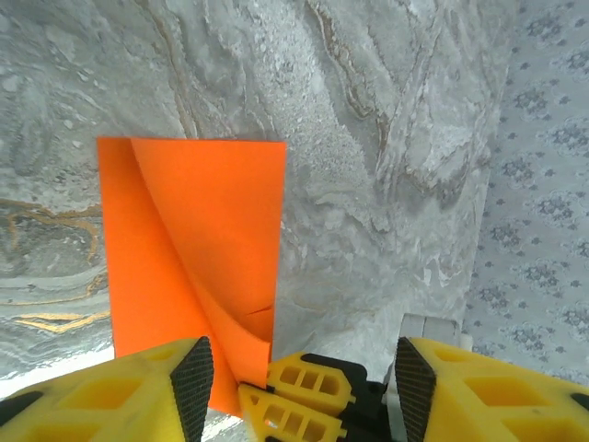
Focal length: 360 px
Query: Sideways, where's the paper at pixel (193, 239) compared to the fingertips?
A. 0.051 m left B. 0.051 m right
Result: A.
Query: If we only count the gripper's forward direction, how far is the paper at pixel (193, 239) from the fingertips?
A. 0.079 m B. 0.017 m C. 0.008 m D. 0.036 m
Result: A.
